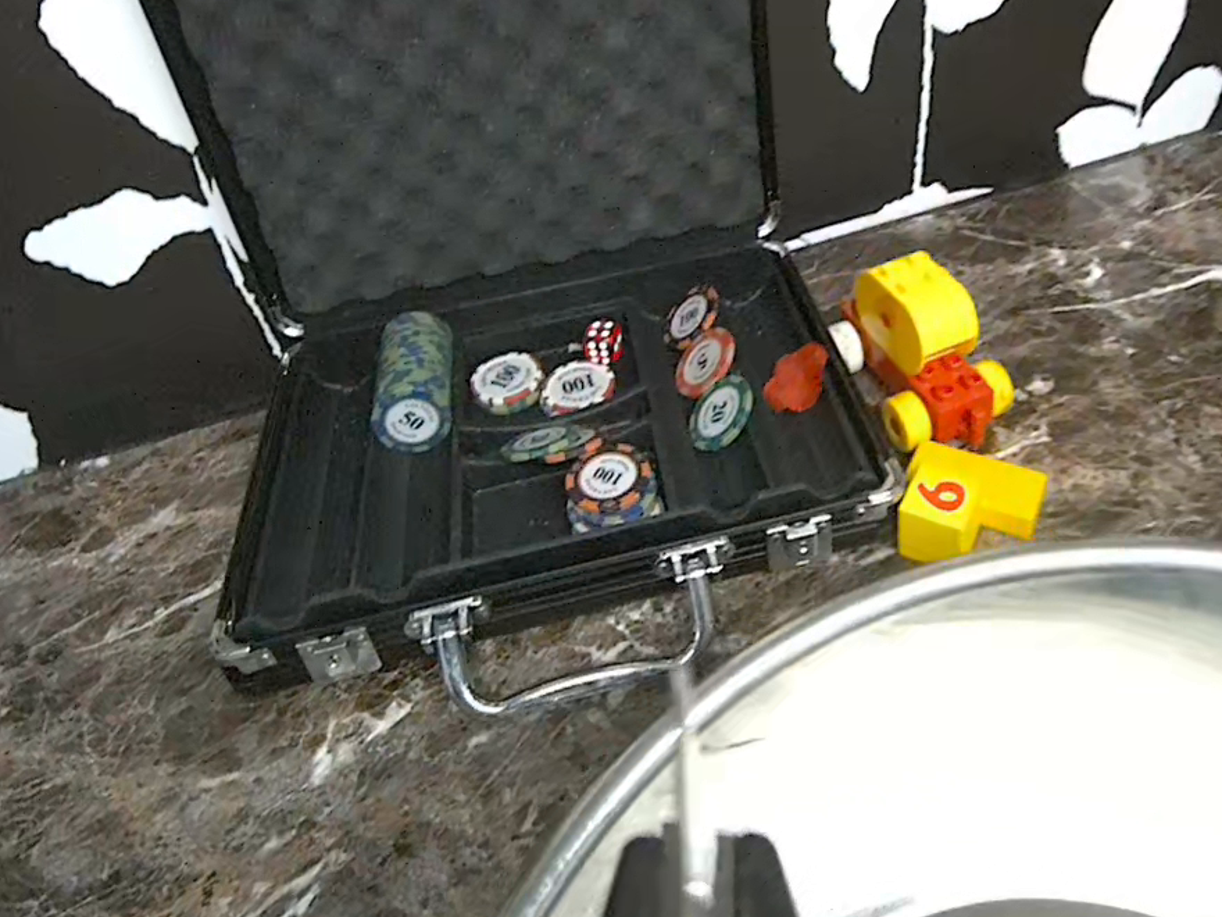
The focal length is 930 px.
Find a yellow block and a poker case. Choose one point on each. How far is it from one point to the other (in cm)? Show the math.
Yellow block: pixel (969, 495), depth ≈ 40.5 cm
Poker case: pixel (470, 67), depth ≈ 48.6 cm
Offset across the image ≈ 30.7 cm
Depth offset = 48.6 − 40.5 = 8.1 cm
Distance = √(offset across the image² + depth offset²) = √(30.7² + 8.1²) = 31.8 cm
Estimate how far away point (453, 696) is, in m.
0.38
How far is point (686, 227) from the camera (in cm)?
55.9
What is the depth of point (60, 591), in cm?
46.1
